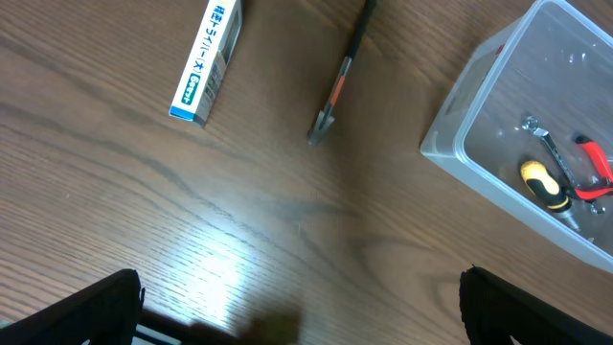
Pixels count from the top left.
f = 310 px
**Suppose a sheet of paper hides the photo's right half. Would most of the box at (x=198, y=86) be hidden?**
no

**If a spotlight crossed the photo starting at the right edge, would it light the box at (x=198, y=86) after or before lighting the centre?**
after

